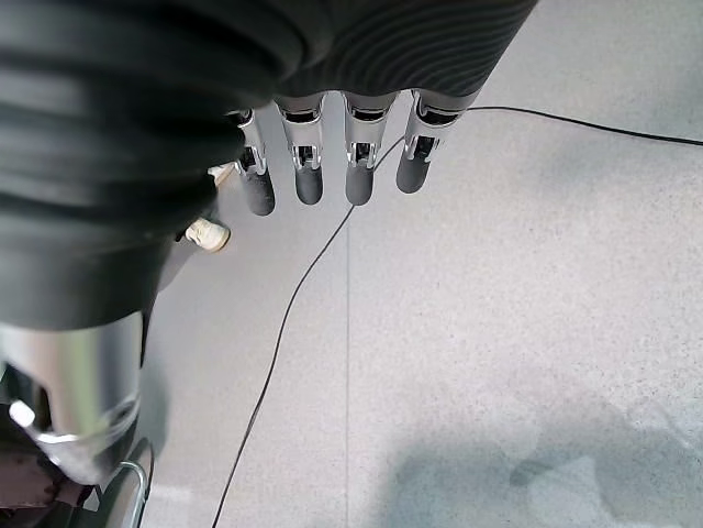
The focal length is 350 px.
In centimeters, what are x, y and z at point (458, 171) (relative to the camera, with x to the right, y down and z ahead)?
(21.6, -19.0, 60.9)

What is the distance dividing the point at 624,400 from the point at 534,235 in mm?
226

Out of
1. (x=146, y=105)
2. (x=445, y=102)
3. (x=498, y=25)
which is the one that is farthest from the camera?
(x=445, y=102)

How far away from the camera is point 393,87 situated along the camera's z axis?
0.289ft

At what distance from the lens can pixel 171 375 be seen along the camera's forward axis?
935 mm

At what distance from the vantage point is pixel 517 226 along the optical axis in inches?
20.04

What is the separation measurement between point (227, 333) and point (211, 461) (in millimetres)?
275

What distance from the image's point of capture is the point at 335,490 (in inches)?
20.28

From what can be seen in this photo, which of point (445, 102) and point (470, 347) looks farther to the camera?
point (470, 347)

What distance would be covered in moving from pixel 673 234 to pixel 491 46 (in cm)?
47.8

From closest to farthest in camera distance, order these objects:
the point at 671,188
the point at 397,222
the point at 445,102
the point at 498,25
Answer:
1. the point at 498,25
2. the point at 445,102
3. the point at 671,188
4. the point at 397,222

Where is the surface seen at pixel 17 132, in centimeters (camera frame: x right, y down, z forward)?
(-3.6, -1.7, 3.9)

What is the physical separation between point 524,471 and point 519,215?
339 mm

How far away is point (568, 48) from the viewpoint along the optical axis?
0.580 metres

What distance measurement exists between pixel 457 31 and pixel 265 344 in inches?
28.27

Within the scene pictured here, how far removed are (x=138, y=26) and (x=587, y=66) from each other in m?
0.729

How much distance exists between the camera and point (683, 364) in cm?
35.4

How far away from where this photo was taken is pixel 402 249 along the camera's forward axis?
0.616 meters

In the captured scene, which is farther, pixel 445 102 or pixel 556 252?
pixel 556 252

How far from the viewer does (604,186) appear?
463mm

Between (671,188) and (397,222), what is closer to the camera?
(671,188)

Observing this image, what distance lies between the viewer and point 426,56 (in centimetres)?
7.8

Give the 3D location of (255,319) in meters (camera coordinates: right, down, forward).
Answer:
(-0.184, 0.091, 0.800)
